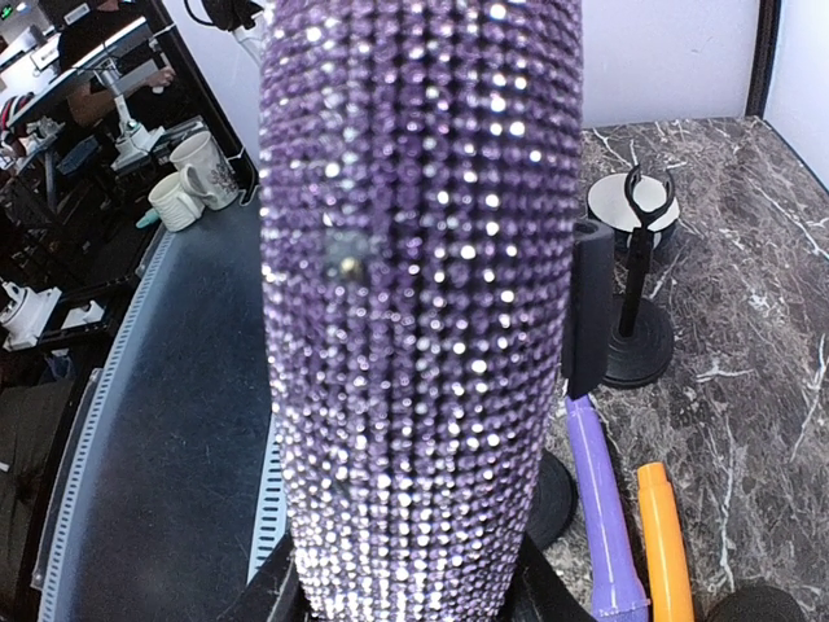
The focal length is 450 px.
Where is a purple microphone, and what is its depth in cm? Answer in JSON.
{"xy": [421, 148], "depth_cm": 4.2}
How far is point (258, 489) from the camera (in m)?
0.44
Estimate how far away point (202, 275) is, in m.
0.70
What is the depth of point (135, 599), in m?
0.39
